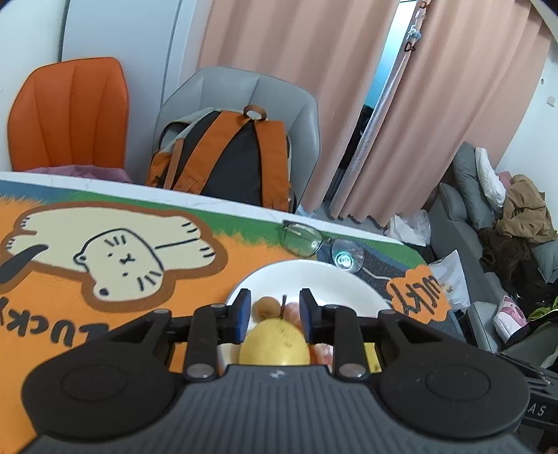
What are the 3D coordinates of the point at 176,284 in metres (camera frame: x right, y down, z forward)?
(-0.115, 0.059, 0.277)

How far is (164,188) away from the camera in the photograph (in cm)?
56.0

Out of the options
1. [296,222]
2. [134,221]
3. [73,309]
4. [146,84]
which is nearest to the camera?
[73,309]

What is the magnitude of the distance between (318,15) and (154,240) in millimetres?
1342

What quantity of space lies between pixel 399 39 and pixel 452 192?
1.176m

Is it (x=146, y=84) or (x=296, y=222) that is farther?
(x=146, y=84)

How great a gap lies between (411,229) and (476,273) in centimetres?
65.1

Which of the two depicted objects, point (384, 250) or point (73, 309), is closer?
point (73, 309)

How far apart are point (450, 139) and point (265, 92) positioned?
5.022 ft

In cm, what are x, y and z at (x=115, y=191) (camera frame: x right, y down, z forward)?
(-26.1, -6.7, 36.0)

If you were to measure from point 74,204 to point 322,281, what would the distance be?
1.248ft

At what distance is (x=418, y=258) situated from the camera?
0.460m

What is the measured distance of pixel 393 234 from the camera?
1.804 meters

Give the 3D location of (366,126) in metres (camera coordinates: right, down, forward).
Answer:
(0.589, -0.695, 1.535)

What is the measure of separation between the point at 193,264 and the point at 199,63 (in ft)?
4.073

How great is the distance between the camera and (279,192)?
24.35 inches

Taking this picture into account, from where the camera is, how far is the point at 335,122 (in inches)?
54.34

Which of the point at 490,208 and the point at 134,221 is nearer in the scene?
the point at 134,221

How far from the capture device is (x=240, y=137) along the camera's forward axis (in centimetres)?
61.5

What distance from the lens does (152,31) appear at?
61.2cm

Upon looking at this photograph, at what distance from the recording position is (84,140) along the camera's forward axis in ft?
2.257

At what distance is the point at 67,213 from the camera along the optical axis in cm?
29.1

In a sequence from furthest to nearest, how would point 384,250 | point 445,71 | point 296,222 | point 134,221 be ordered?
1. point 445,71
2. point 384,250
3. point 296,222
4. point 134,221
